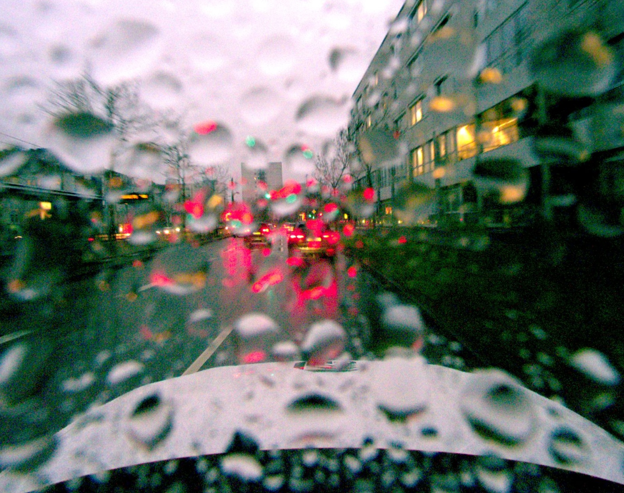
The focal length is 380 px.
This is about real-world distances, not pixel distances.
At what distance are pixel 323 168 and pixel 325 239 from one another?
1883cm

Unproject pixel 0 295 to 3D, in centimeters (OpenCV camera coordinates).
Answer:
(-666, 101, 846)

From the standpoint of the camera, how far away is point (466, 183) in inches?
911

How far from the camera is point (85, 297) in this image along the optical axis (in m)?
8.34

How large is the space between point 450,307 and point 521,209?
731 inches

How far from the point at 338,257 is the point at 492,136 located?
17702 millimetres

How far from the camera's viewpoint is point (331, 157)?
102ft

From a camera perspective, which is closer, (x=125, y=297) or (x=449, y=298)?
(x=449, y=298)

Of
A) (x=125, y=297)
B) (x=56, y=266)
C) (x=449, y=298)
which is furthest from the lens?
(x=56, y=266)

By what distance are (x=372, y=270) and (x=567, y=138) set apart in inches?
383

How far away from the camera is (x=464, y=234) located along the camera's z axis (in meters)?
20.0

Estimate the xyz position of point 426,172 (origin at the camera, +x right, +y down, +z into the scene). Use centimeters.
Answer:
(870, -550, 2831)

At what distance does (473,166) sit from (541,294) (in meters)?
17.3

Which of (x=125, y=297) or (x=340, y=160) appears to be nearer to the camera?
(x=125, y=297)

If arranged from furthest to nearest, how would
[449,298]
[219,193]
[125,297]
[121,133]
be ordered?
[219,193]
[121,133]
[125,297]
[449,298]

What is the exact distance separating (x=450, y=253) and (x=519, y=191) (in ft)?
62.4

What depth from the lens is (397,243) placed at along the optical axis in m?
16.9

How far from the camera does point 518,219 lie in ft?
70.8

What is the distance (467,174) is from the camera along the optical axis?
22.0 meters

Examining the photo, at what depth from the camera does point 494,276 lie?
7292 millimetres

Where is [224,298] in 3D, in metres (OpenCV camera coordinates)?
(-1.77, 1.03, 8.01)

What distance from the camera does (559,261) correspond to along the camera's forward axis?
26.5ft

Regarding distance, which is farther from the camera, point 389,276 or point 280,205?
point 280,205
